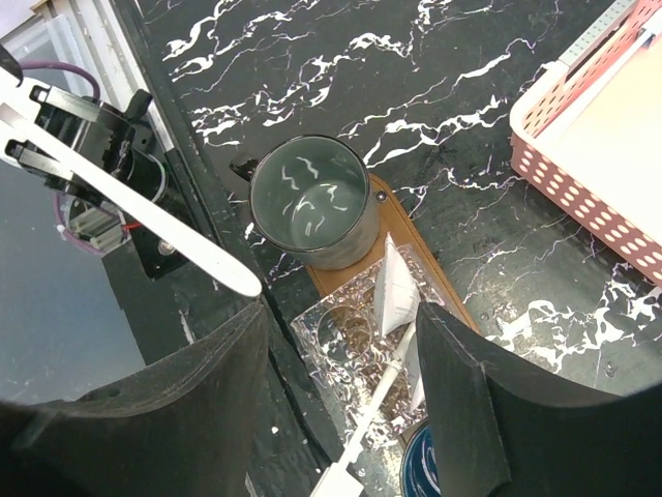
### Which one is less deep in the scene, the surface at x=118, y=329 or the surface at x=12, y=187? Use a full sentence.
The nearer to the camera, of the surface at x=118, y=329 and the surface at x=12, y=187, is the surface at x=118, y=329.

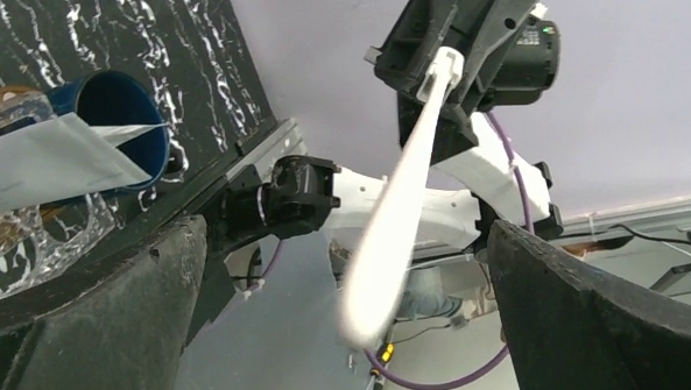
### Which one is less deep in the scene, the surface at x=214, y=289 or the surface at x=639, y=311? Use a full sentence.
The nearer to the camera, of the surface at x=214, y=289 and the surface at x=639, y=311, is the surface at x=639, y=311.

